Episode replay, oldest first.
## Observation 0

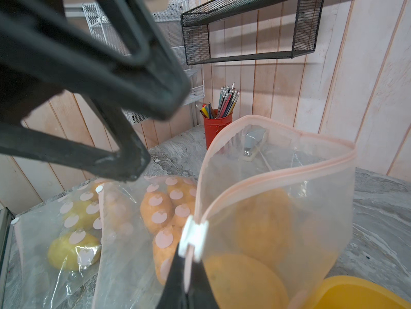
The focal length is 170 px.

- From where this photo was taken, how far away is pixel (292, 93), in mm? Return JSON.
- {"value_mm": 528}
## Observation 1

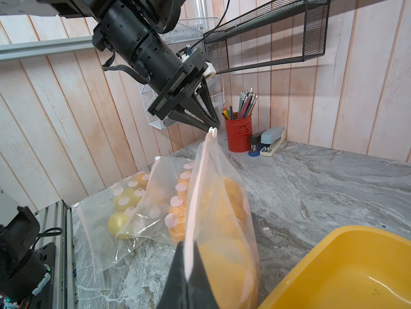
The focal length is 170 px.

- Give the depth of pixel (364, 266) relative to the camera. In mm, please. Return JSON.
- {"value_mm": 261}
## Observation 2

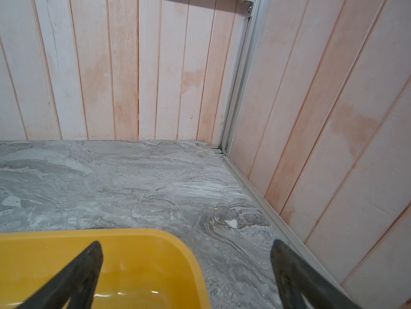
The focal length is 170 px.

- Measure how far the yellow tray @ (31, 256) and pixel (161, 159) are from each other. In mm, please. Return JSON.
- {"value_mm": 296}
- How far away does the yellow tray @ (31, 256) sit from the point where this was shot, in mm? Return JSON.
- {"value_mm": 153}
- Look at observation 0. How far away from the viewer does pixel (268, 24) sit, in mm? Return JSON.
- {"value_mm": 501}
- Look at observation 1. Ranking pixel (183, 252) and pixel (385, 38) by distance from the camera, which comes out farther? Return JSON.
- {"value": "pixel (385, 38)"}
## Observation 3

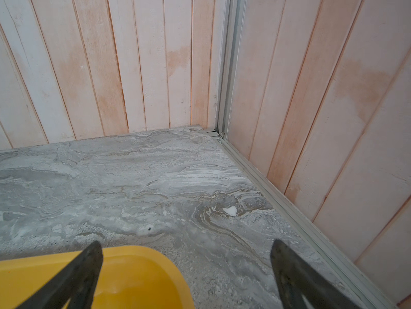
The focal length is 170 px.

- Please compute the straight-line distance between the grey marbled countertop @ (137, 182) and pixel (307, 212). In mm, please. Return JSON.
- {"value_mm": 303}
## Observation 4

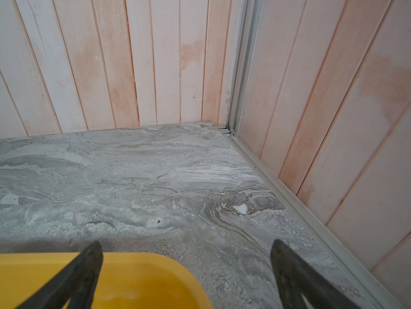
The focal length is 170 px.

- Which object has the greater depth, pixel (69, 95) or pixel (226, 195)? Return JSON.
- {"value": "pixel (69, 95)"}
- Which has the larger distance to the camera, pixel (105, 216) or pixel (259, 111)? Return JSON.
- {"value": "pixel (259, 111)"}
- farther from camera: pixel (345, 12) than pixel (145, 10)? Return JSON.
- {"value": false}
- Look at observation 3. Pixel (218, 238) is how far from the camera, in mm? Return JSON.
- {"value_mm": 237}
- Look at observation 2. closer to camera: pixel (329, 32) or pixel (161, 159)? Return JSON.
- {"value": "pixel (329, 32)"}
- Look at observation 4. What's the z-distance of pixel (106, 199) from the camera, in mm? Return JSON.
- {"value_mm": 256}
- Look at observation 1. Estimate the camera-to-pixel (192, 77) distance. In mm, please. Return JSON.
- {"value_mm": 235}
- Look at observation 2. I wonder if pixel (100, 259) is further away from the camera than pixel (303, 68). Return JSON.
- {"value": false}
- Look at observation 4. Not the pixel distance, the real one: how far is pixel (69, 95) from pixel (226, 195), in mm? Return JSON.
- {"value_mm": 428}
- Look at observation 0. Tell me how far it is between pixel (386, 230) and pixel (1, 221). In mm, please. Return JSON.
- {"value_mm": 859}
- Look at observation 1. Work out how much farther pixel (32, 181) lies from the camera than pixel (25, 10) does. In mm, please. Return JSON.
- {"value_mm": 326}
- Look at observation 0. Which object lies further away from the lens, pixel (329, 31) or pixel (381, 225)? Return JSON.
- {"value": "pixel (329, 31)"}
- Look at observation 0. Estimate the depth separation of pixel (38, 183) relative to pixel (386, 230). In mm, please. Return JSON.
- {"value_mm": 163}
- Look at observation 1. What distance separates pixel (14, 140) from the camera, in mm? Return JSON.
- {"value_mm": 459}
